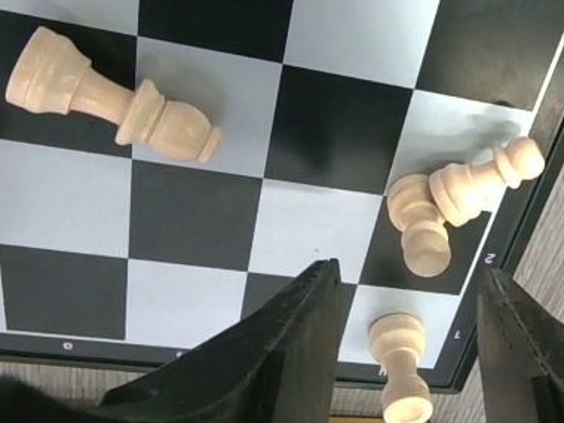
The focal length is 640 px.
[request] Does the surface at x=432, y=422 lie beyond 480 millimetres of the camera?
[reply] nope
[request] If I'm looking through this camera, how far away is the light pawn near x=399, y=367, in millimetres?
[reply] 182
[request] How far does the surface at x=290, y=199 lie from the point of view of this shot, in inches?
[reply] 6.8
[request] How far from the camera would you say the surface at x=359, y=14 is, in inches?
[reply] 5.6
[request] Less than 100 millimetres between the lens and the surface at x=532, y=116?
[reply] nope
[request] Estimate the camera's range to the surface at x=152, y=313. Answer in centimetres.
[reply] 19.6
